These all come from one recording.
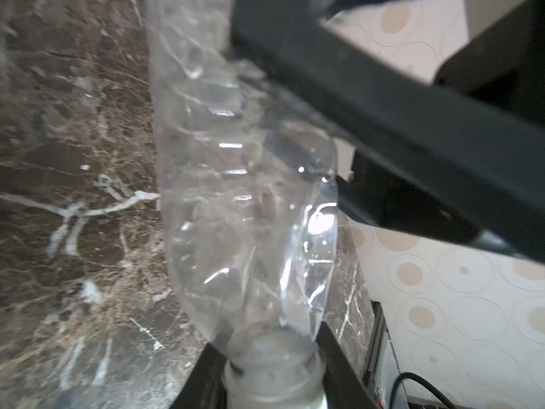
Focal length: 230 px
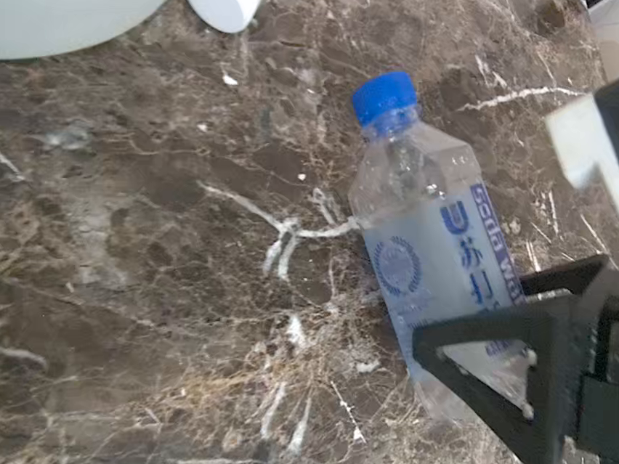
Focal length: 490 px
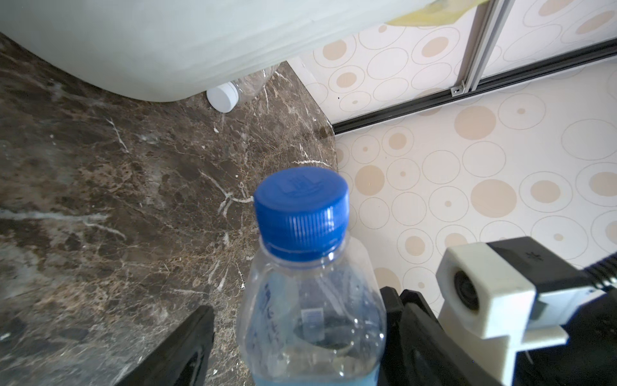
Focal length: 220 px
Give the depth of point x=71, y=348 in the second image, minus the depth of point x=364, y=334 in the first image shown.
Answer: -310 millimeters
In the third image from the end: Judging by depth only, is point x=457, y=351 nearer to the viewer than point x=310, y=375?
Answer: No
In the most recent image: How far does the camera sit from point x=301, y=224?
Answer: Roughly 62 millimeters
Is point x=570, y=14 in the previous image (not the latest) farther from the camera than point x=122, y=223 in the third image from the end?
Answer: Yes
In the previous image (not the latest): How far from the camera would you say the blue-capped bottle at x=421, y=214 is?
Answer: Roughly 221 millimeters
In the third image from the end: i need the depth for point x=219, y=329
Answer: Roughly 73 millimeters
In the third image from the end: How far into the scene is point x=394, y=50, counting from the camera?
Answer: Roughly 521 millimeters
